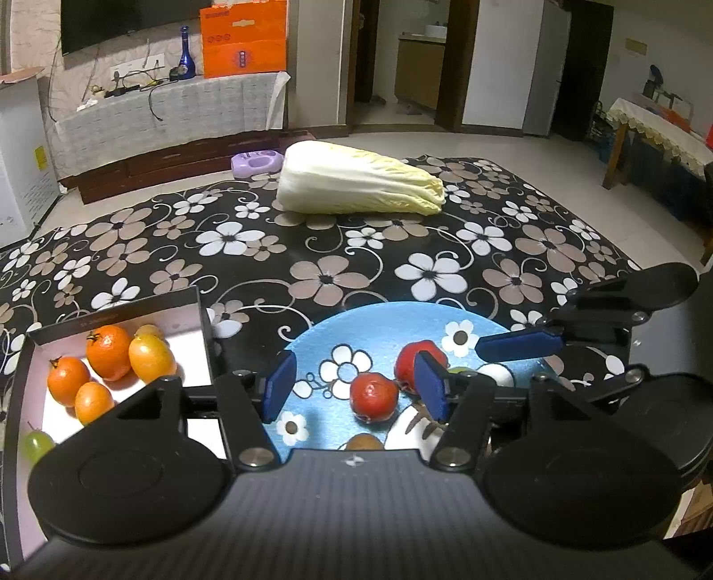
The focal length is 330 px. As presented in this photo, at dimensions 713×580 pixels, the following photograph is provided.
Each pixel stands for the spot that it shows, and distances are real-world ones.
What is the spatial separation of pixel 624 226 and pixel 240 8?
245.5 cm

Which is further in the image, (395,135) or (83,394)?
(395,135)

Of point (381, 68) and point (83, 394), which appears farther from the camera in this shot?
point (381, 68)

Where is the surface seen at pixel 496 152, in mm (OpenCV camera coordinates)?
(1051, -958, 2217)

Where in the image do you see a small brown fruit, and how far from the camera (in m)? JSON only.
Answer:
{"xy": [362, 441], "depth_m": 0.169}

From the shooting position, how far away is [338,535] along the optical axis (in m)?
0.040

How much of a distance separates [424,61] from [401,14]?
0.673 metres

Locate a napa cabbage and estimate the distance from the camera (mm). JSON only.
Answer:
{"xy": [356, 179], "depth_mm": 360}

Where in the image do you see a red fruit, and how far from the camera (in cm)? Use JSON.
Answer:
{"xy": [374, 396], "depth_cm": 18.5}

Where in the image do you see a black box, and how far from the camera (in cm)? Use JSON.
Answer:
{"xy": [112, 313], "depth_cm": 20.5}

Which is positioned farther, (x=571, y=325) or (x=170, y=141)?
(x=170, y=141)

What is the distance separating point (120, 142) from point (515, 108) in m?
3.068

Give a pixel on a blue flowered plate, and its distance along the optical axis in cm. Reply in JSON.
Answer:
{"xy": [392, 321], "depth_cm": 23.9}

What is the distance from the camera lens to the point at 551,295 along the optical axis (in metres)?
0.312

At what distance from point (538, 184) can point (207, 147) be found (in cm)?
195.6

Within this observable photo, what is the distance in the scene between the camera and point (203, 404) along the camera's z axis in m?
0.090

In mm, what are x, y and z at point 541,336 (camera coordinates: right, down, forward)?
(100, 30, 159)

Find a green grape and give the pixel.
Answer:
(38, 446)

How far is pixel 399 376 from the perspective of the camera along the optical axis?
0.209 meters

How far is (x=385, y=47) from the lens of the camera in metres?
2.798

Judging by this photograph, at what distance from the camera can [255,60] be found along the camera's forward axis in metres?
1.291

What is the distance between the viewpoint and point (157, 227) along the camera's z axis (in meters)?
0.365

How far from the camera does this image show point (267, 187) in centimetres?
45.7
